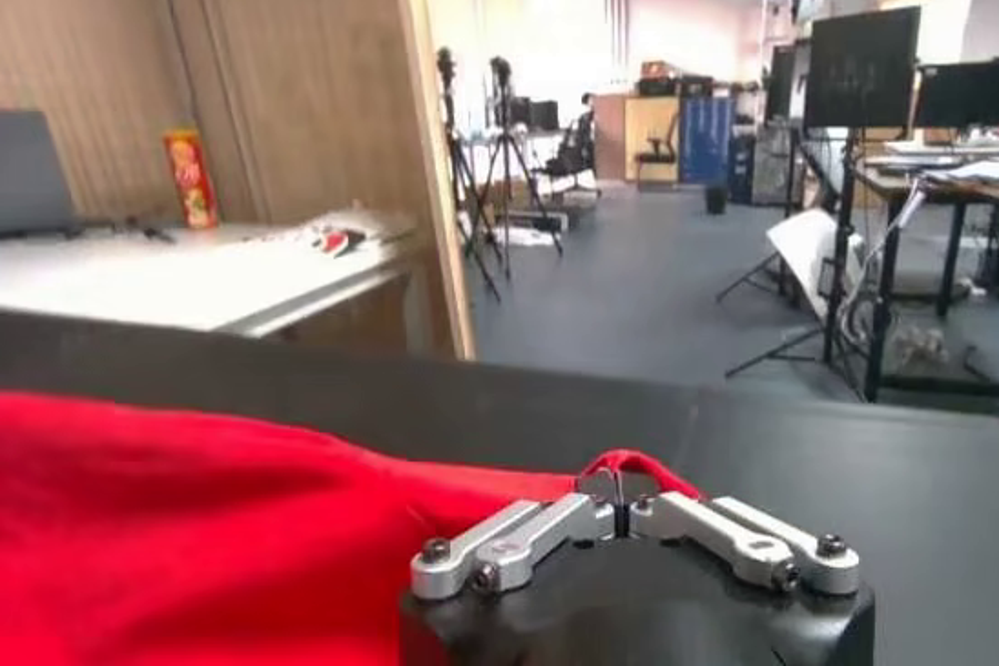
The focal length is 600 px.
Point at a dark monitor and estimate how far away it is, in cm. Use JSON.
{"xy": [859, 88], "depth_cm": 180.5}
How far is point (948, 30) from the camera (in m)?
5.383
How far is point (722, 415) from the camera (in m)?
0.449
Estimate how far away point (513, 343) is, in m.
2.901
